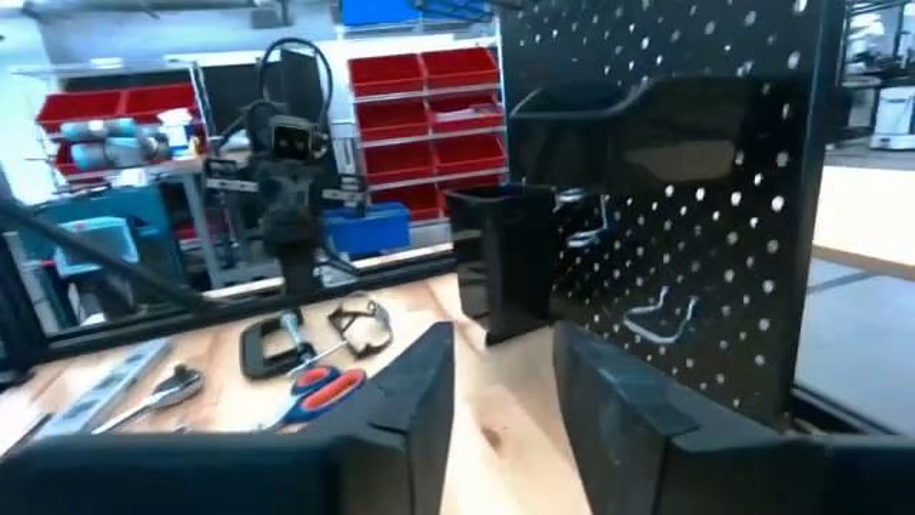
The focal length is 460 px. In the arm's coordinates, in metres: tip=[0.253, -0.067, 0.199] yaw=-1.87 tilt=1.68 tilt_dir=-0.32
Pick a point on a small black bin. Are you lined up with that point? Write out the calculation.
Small black bin: at (503, 231)
Spot straight below the gripper: below the image
Error right in the image: about 0.027 m
Error up in the image: about 0.310 m
Image right, in the arm's axes = (cos(yaw), sin(yaw)) = (cos(-1.87), sin(-1.87)) = (-0.295, -0.956)
Image up, in the arm's axes = (-sin(yaw), cos(yaw)) = (0.956, -0.295)
Move = error right * image right + error up * image up = 0.027 * (-0.295, -0.956) + 0.310 * (0.956, -0.295) = (0.288, -0.117) m
Target = tip + move = (0.253, -0.067) + (0.288, -0.117) = (0.541, -0.184) m
Distance to move = sqrt(0.288^2 + (-0.117)^2) = 0.311 m
Lined up (within 0.02 m)? 0.311 >= 0.02, so no
